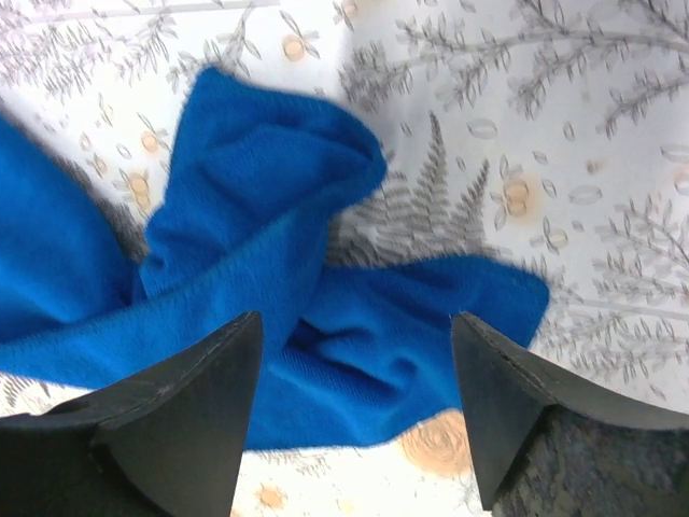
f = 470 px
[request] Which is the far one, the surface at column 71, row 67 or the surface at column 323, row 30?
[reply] Looking at the surface at column 71, row 67 and the surface at column 323, row 30, the one further back is the surface at column 71, row 67.
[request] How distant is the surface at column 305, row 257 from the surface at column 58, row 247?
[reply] Going straight from the surface at column 58, row 247 to the surface at column 305, row 257 covers 0.143 meters.
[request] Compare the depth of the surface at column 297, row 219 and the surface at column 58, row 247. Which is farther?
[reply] Of the two, the surface at column 297, row 219 and the surface at column 58, row 247, the farther is the surface at column 58, row 247.
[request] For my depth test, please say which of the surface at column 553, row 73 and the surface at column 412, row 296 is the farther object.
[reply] Out of the surface at column 553, row 73 and the surface at column 412, row 296, the one further from the camera is the surface at column 412, row 296.
